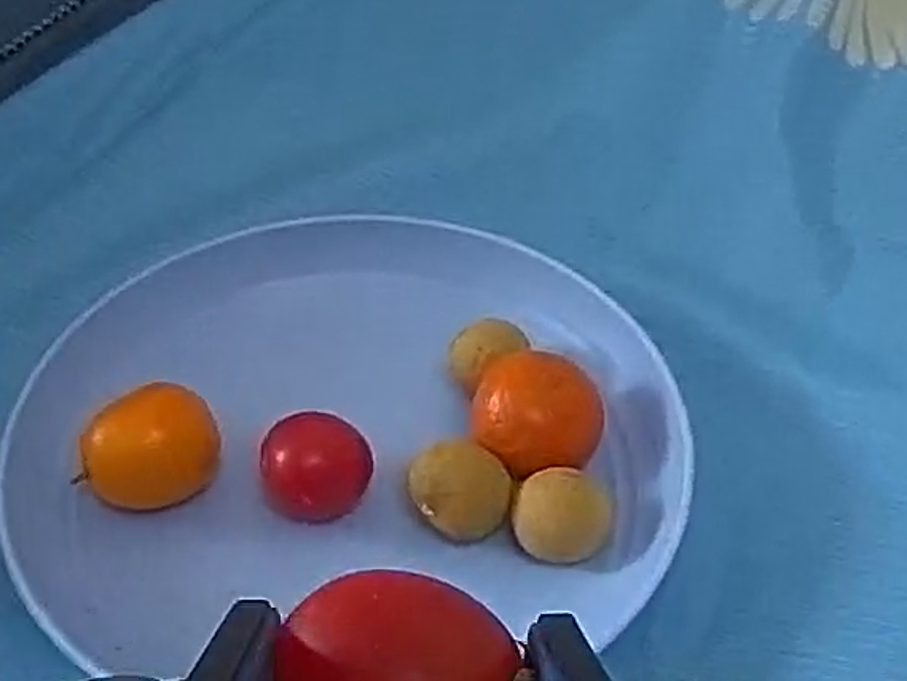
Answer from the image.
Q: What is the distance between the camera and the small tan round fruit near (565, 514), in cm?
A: 32.0 centimeters
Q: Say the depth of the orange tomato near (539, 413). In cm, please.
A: 33.7 centimeters
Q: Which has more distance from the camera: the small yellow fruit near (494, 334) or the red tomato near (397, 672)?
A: the small yellow fruit
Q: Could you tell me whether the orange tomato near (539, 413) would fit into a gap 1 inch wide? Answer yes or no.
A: no
